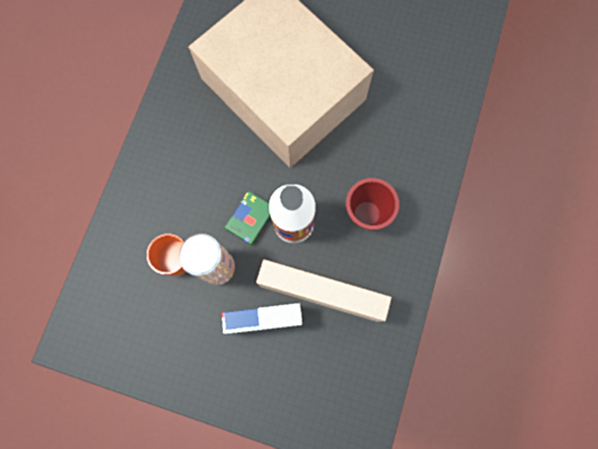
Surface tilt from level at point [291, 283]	0°
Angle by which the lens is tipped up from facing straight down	12°
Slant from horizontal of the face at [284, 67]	0°
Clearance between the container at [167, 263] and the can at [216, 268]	0.5 inches
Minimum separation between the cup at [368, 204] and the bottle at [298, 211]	1.8 inches
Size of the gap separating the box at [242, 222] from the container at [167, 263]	2.4 inches
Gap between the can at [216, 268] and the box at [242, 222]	1.1 inches
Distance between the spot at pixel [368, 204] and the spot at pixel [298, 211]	6.9 inches
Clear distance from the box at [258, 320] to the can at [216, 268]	1.8 inches
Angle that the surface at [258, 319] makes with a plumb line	90°
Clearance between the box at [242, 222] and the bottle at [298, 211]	0.2 inches
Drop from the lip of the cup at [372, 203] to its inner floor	2.5 inches
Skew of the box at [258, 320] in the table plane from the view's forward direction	86°
